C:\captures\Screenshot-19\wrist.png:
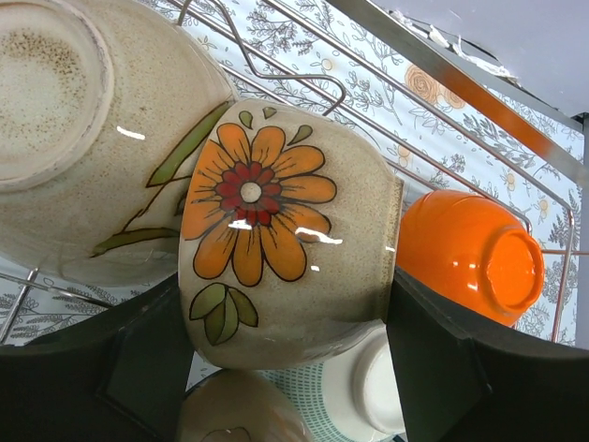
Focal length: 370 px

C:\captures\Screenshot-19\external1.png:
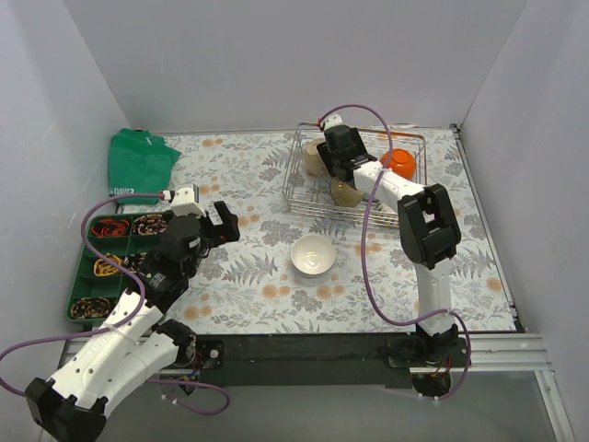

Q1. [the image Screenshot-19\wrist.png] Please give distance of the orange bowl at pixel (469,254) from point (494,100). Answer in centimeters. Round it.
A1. 9 cm

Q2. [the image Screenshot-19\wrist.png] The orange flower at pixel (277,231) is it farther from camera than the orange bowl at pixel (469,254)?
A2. No

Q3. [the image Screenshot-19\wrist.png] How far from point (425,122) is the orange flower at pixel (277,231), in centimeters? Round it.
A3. 26 cm

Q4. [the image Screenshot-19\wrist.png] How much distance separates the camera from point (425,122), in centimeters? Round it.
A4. 32 cm

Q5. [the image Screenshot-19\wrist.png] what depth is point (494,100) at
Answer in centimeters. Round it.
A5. 19 cm

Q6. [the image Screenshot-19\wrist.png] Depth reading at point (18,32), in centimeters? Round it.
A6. 11 cm

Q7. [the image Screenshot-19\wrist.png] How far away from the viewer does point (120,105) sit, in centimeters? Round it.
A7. 10 cm

